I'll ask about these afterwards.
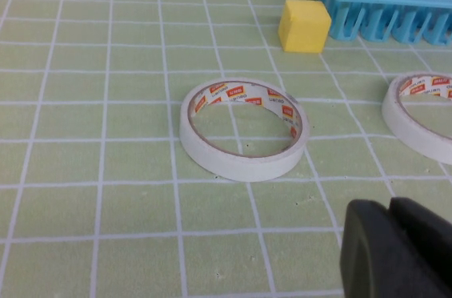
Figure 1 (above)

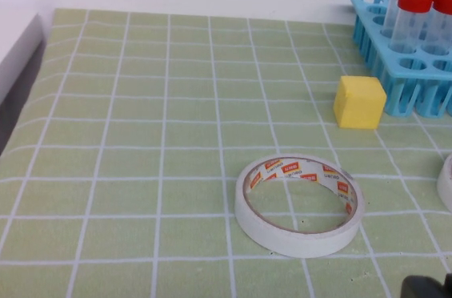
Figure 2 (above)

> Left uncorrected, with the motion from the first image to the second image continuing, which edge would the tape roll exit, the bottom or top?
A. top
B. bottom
B
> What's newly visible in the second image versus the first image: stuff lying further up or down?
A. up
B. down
A
